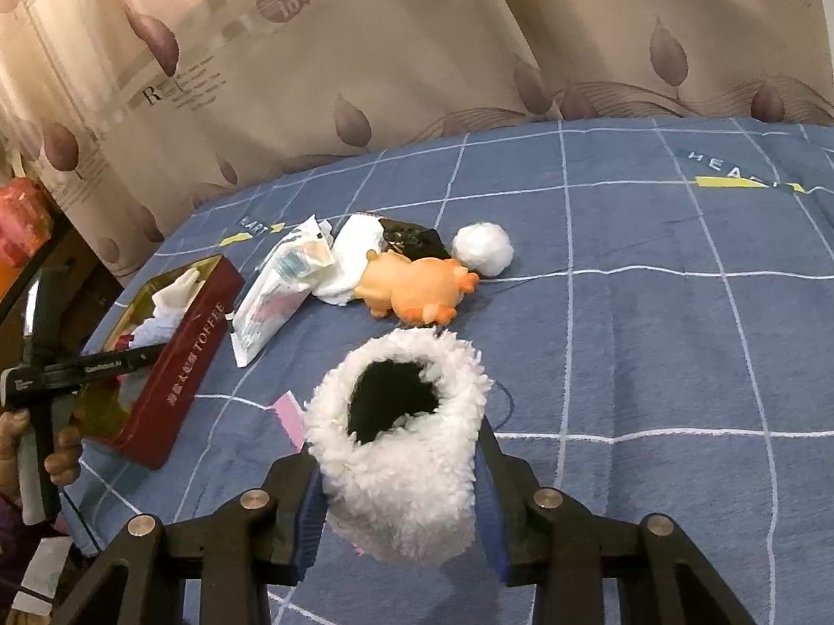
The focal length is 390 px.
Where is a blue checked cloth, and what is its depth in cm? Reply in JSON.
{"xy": [687, 370], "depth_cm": 18.0}
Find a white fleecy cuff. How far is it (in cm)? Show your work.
Position in the image: (396, 465)
Endpoints: (304, 432), (474, 452)
Size in the image = sqrt((474 - 304)^2 + (452 - 432)^2) = 171 px
Real size: about 4.9 cm
Depth = focal length * real size / size in the image = 390 * 4.9 / 171 = 11.2 cm
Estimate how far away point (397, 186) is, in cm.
44.4
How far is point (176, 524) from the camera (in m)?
0.07
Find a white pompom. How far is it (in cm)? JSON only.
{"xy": [484, 249], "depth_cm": 26.6}
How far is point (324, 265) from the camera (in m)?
0.31
